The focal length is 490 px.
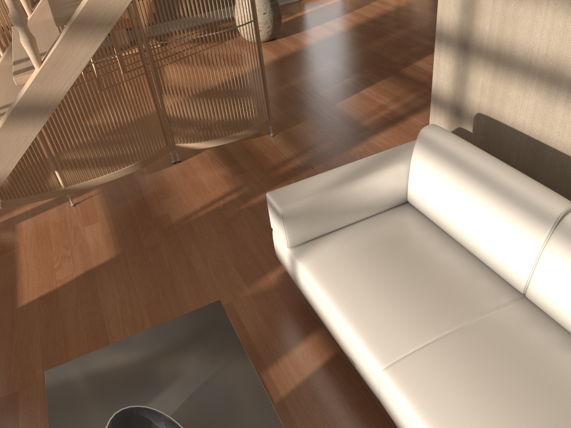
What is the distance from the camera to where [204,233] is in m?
2.90

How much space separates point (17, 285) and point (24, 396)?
2.58 ft

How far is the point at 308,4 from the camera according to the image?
21.6ft

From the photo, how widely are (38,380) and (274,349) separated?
1.05m

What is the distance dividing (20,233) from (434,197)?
8.25ft

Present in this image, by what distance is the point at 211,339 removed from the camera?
1.88m

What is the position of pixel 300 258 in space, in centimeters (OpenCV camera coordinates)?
(6, 19, 207)

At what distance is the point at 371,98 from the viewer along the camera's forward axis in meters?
4.09

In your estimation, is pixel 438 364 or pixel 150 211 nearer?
pixel 438 364

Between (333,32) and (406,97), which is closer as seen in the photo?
(406,97)

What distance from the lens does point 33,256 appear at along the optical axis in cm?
291

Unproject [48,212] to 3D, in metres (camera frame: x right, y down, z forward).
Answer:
(-1.56, -0.01, 3.26)

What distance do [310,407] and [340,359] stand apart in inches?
10.1

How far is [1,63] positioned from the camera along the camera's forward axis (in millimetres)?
2548

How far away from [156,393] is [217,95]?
10.7 feet

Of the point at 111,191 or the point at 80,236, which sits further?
the point at 111,191

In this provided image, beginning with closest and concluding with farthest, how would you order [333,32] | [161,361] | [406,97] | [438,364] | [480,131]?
[438,364] < [161,361] < [480,131] < [406,97] < [333,32]

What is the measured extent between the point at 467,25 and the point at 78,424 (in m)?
2.26

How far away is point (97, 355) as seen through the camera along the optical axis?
1882mm

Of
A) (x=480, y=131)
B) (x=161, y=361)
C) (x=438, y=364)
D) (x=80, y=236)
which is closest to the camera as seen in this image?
(x=438, y=364)

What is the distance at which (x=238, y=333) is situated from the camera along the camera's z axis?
2274mm

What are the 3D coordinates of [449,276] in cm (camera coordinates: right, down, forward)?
(62, 24, 186)

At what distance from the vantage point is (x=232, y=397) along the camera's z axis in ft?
5.49
